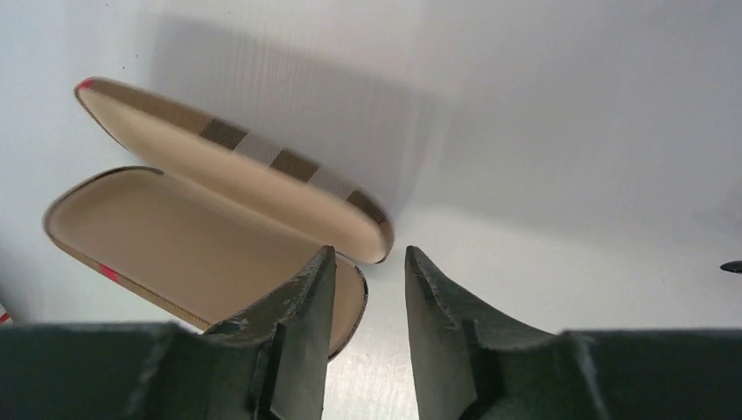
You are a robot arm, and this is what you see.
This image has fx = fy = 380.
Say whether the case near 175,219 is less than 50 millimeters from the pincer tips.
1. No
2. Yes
1
